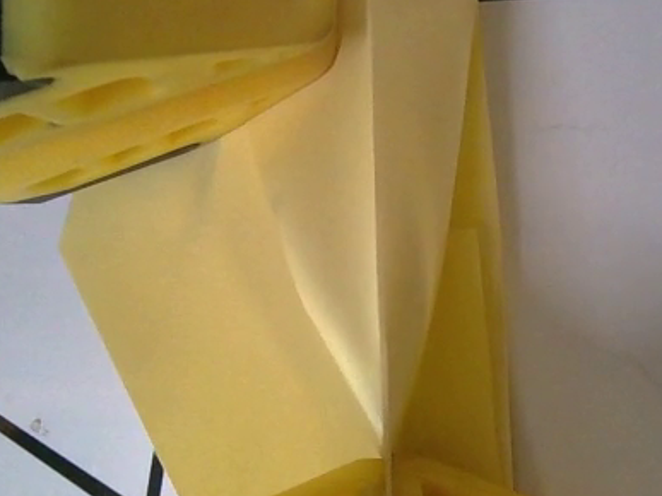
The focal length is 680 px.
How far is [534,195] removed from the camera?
88 millimetres

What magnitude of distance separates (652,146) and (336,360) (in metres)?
0.05

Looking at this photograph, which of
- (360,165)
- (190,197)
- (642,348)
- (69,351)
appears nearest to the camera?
(642,348)

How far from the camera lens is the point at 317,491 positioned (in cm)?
8.0

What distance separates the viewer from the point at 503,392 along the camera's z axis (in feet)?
0.29

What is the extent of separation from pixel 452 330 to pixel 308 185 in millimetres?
34

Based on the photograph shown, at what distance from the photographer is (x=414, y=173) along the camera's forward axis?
91 mm

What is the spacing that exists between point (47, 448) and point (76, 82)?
0.12 metres

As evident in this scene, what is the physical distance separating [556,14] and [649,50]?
0.045 feet

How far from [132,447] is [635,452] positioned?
98 millimetres

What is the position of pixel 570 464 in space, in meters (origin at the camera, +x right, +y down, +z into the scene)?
(0.030, 0.027, 0.082)

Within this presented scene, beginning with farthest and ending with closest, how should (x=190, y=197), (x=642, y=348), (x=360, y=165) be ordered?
(x=190, y=197)
(x=360, y=165)
(x=642, y=348)

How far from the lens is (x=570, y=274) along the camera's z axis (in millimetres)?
84

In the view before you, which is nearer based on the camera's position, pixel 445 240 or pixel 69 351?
pixel 445 240

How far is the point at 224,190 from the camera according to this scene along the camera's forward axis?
0.401 feet

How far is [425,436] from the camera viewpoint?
9.0 cm

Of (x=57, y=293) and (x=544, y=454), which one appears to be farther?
(x=57, y=293)

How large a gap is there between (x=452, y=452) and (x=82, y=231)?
0.10m

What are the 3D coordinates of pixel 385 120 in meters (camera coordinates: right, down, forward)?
(0.008, -0.018, 0.093)

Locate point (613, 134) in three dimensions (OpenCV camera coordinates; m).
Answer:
(0.035, -0.014, 0.082)

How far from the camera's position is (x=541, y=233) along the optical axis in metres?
0.09

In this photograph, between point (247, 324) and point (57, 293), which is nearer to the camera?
point (247, 324)

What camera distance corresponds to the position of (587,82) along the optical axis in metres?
0.08
